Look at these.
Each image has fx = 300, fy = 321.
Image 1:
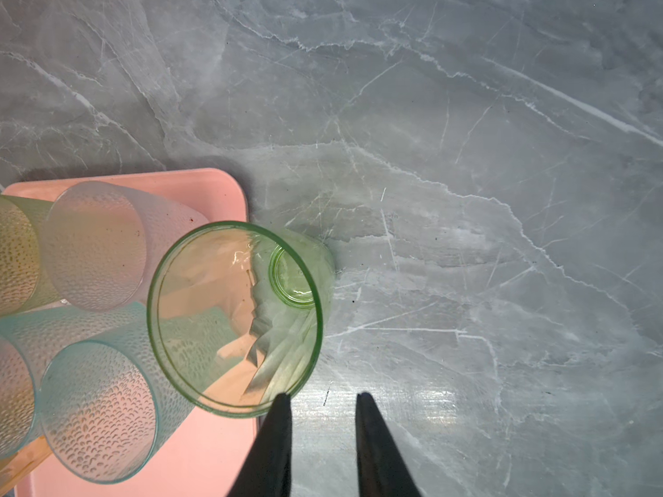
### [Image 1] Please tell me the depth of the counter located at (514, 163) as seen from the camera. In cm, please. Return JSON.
{"value_cm": 24.3}

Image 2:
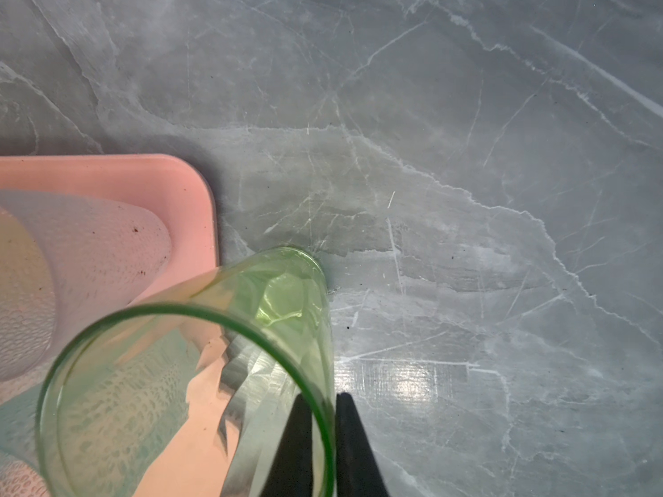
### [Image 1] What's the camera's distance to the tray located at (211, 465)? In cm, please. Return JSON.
{"value_cm": 29.6}

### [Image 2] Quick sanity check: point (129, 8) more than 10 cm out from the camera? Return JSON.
{"value": true}

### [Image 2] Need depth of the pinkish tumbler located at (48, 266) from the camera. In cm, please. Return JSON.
{"value_cm": 11.8}

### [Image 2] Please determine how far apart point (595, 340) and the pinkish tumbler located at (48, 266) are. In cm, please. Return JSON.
{"value_cm": 31.6}

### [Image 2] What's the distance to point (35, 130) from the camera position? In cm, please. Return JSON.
{"value_cm": 21.1}

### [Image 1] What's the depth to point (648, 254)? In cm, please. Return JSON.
{"value_cm": 23.4}

